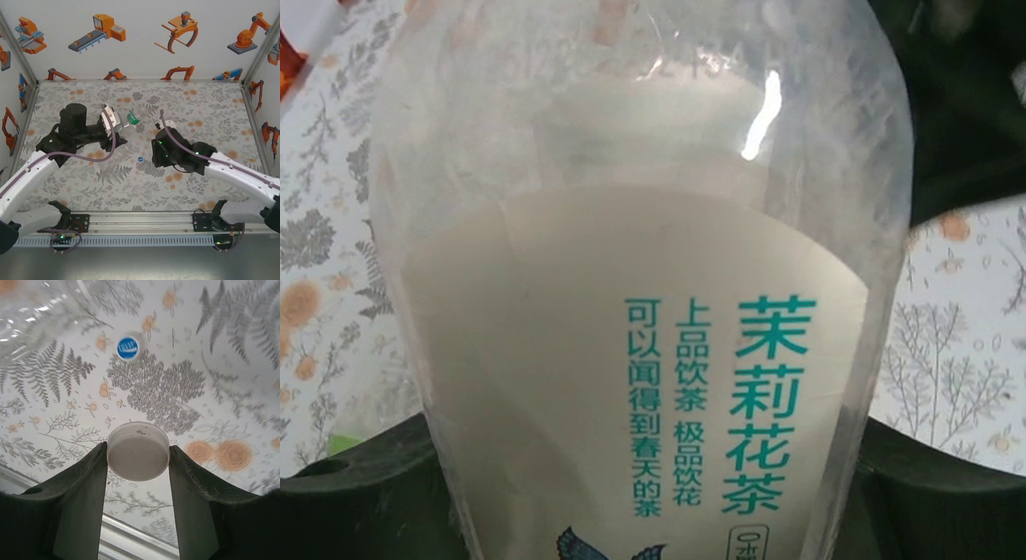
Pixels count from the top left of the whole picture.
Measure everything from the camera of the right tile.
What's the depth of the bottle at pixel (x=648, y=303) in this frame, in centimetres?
The bottle at pixel (x=648, y=303) sits about 6.0 centimetres away.

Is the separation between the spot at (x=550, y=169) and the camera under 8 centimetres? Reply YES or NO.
YES

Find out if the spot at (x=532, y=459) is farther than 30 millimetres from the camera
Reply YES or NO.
YES

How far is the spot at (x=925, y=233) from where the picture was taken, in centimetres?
The camera is 40.5 centimetres from the spot at (x=925, y=233).

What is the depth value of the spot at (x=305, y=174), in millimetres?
The camera is 521 millimetres from the spot at (x=305, y=174).

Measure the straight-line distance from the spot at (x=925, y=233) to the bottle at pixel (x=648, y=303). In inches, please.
Straight line: 15.6 inches.

